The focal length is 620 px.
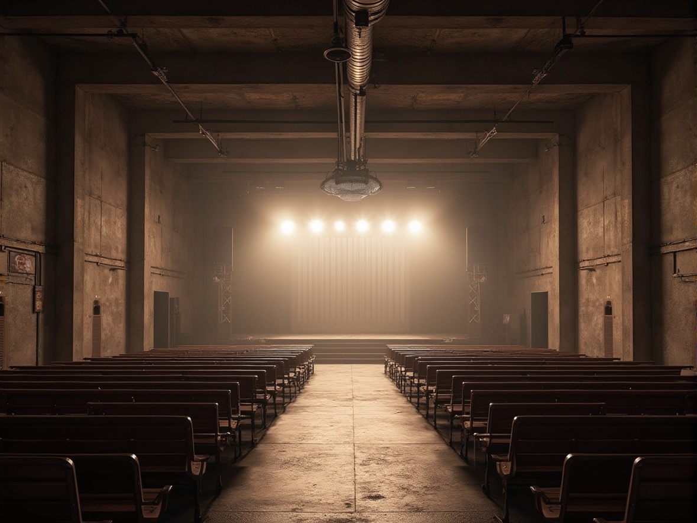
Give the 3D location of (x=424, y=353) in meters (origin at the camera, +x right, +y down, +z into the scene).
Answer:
(1.29, 1.57, 10.45)

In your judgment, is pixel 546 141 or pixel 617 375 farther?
pixel 546 141

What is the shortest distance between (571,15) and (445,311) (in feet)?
50.2

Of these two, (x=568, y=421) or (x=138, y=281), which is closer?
(x=568, y=421)

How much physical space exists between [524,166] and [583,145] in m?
4.03

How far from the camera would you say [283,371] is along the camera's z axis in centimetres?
892

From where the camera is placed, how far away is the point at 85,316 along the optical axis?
41.4 ft

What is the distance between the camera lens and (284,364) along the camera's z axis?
361 inches

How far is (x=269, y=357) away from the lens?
9453 mm

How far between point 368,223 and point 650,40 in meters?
13.1

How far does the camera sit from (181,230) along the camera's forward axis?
20.0 metres

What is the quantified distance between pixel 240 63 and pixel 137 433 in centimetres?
966

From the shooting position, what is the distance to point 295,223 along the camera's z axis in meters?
23.4

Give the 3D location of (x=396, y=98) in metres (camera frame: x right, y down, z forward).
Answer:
(1.08, -3.68, 13.94)

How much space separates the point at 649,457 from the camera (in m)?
2.46

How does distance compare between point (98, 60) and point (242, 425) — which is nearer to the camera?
point (242, 425)

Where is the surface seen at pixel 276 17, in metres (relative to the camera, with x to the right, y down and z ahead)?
(-1.10, -3.70, 9.35)

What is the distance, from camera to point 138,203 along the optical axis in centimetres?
1553

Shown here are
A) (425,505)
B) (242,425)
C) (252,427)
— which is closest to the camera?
(425,505)

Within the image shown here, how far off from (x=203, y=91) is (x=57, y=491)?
1116cm

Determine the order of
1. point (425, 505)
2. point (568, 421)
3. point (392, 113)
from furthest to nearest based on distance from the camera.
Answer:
point (392, 113)
point (425, 505)
point (568, 421)

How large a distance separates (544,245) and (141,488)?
15498 mm

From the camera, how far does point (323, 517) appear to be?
3.97 meters
